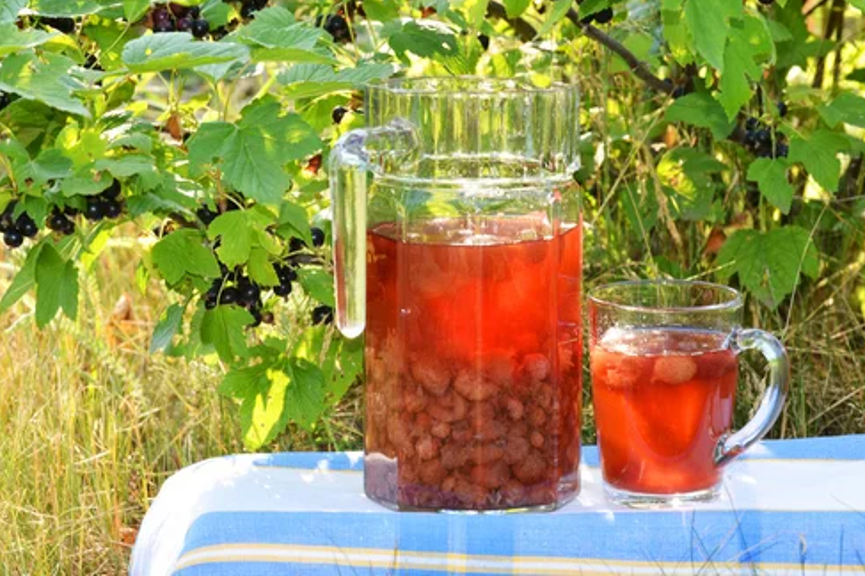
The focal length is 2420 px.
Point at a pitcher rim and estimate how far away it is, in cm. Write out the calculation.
Position in the image: (469, 93)
Endpoints: (366, 84), (576, 86)
Size in pixels = sqrt((576 - 366)^2 + (86 - 84)^2) = 210 px
True size: about 11.2 cm
Distance from the camera = focal length * true size / size in pixels = 2420 * 11.2 / 210 = 129.1 cm
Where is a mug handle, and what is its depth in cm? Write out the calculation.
Position in the image: (768, 397)
Endpoints: (723, 466), (771, 335)
Size in pixels = sqrt((771 - 723)^2 + (466 - 335)^2) = 140 px
True size: about 7.4 cm
Distance from the camera = focal length * true size / size in pixels = 2420 * 7.4 / 140 = 127.9 cm
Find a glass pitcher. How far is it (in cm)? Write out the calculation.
Position in the image: (466, 292)
Endpoints: (452, 79), (476, 509)
Size in pixels = sqrt((476 - 452)^2 + (509 - 79)^2) = 431 px
True size: about 22.3 cm
Distance from the camera = focal length * true size / size in pixels = 2420 * 22.3 / 431 = 125.2 cm
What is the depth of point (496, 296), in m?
1.241
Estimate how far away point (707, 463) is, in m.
1.282
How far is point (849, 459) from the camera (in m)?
1.353
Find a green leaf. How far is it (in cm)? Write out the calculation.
Position in the image: (254, 148)
Endpoints: (189, 155), (320, 143)
Size in pixels = sqrt((320 - 189)^2 + (155 - 143)^2) = 132 px
True size: about 7.3 cm
Distance from the camera = focal length * true size / size in pixels = 2420 * 7.3 / 132 = 133.8 cm
